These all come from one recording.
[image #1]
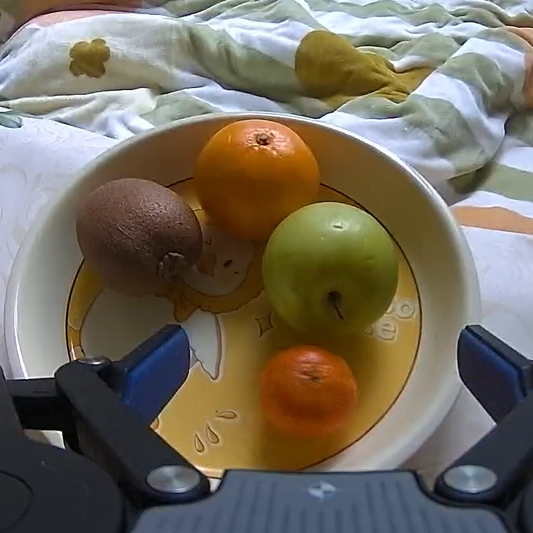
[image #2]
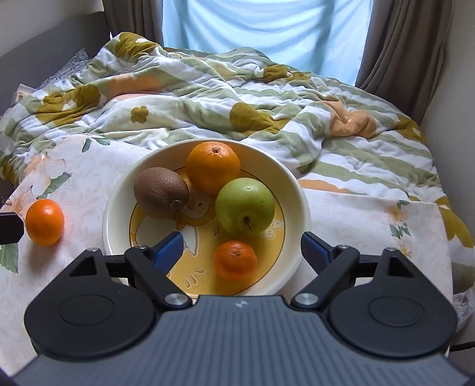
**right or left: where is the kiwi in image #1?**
left

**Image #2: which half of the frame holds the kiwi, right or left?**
left

